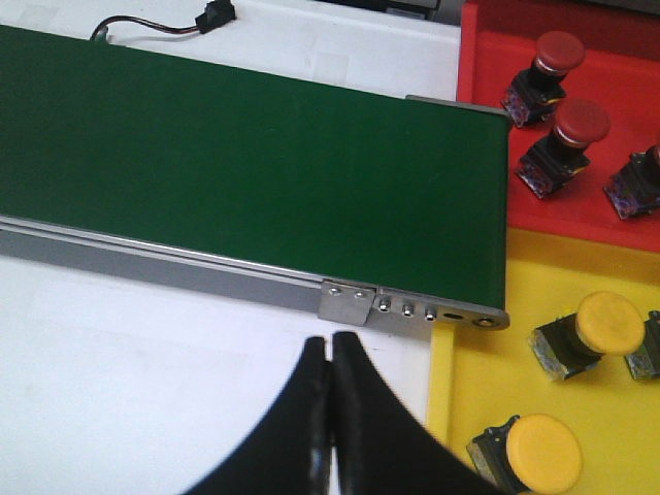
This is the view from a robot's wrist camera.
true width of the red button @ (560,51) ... 3.6 cm
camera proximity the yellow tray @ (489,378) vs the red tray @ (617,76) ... the yellow tray
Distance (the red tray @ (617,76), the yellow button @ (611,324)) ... 30.1 cm
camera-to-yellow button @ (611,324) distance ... 29.0 cm
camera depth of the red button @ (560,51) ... 38.9 cm
